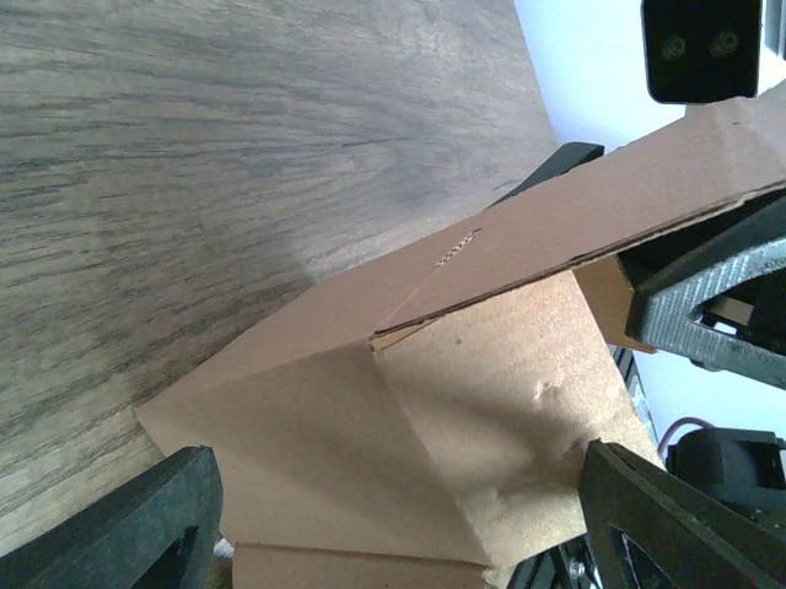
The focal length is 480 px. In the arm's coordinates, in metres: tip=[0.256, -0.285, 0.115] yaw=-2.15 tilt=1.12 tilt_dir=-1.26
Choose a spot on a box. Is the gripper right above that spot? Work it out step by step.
Box: pixel (408, 416)
Spot straight below the gripper: (401, 473)
Error right in the picture ≈ -0.009 m
Error up in the picture ≈ 0.010 m
Picture right, in the arm's axes = (cos(yaw), sin(yaw)) = (cos(-2.15), sin(-2.15)) = (-0.547, -0.837)
Picture up, in the arm's axes = (-sin(yaw), cos(yaw)) = (0.837, -0.547)
Move = error right × picture right + error up × picture up = -0.009 × (-0.547, -0.837) + 0.010 × (0.837, -0.547) = (0.013, 0.002) m
Goal = tip + move = (0.256, -0.285) + (0.013, 0.002) = (0.269, -0.283) m
Distance to move = √(0.013² + 0.002²) = 0.013 m
Lined up (within 0.02 m)? 0.013 < 0.02, so yes
